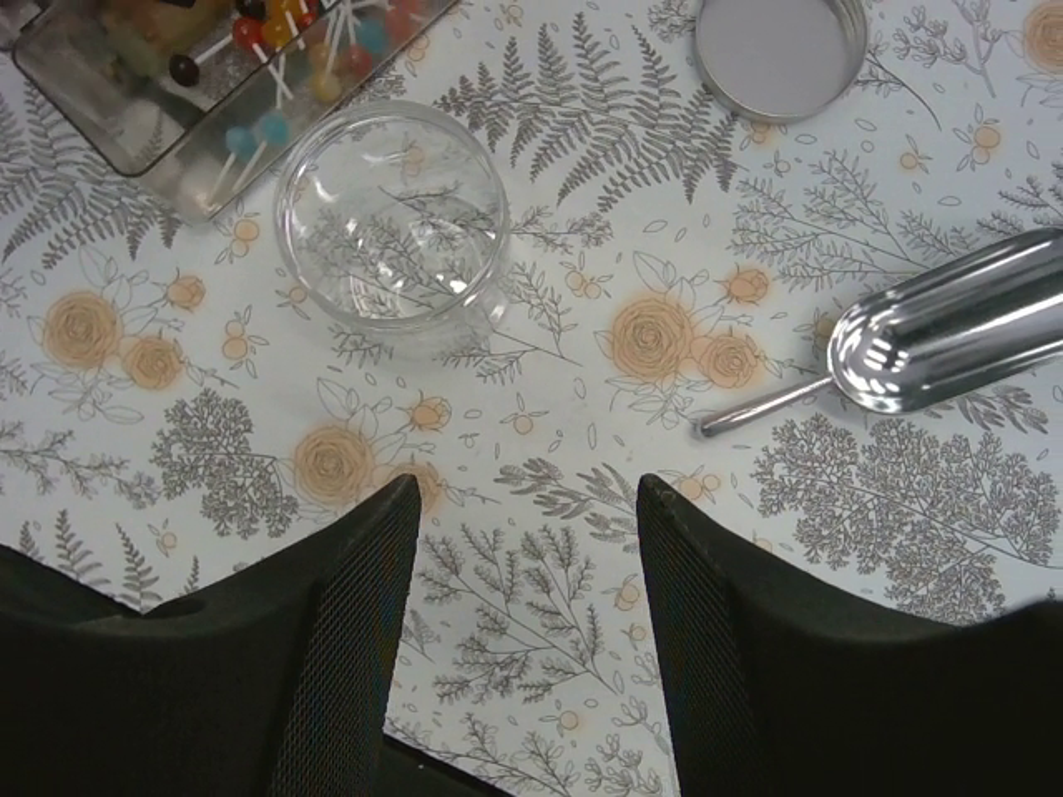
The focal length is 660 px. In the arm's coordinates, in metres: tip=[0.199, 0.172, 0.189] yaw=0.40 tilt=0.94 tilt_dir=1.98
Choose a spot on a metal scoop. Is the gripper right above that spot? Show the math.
Metal scoop: pixel (972, 322)
Spot straight below the gripper: (536, 468)
Error right in the image ~ 0.191 m
Error up in the image ~ 0.065 m
Image right, in the arm's axes = (cos(yaw), sin(yaw)) = (cos(0.40), sin(0.40)) = (0.921, 0.389)
Image up, in the arm's axes = (-sin(yaw), cos(yaw)) = (-0.389, 0.921)
Move = error right * image right + error up * image up = 0.191 * (0.921, 0.389) + 0.065 * (-0.389, 0.921) = (0.151, 0.134) m
Goal = tip + move = (0.199, 0.172) + (0.151, 0.134) = (0.350, 0.306) m
Distance to move = sqrt(0.151**2 + 0.134**2) = 0.202 m
Lined up (within 0.02 m)? 0.202 >= 0.02, so no
